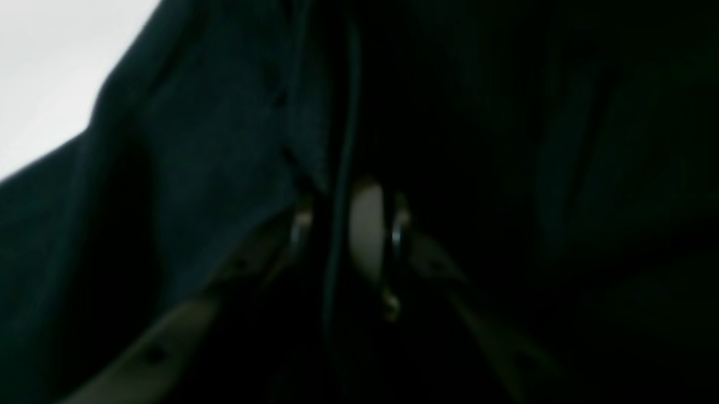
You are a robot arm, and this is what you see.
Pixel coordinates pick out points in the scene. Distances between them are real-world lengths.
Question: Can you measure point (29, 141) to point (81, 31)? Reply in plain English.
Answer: Taking depth into account, point (29, 141) and point (81, 31) are 2.0 inches apart.

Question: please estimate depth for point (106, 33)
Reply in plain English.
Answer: The range from the camera to point (106, 33) is 6.3 inches.

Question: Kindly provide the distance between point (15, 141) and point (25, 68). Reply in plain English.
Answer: The segment joining point (15, 141) and point (25, 68) has a length of 1.2 inches.

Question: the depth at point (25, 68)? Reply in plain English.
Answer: The distance between the lens and point (25, 68) is 6.3 inches.

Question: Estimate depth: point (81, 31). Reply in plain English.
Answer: The photo places point (81, 31) at a depth of 6.3 inches.

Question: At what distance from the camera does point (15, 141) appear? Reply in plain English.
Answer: Point (15, 141) is at a depth of 6.4 inches.

